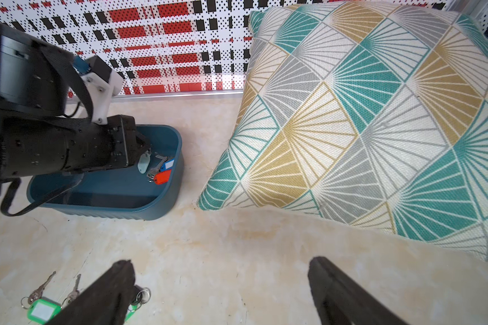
If you swept your gaze across the photo from one side edge to the other, which edge, right or left, should you start from to reach the pale-tagged key near [36, 294] as late as possible?
Right.

If this photo were flipped vertically, would the pale-tagged key near [36, 294] appear on the right or left side of the gripper?
Left.

If this photo were cropped to just its left half, would most of the teal storage box near [113, 194] survive the crop?
Yes.

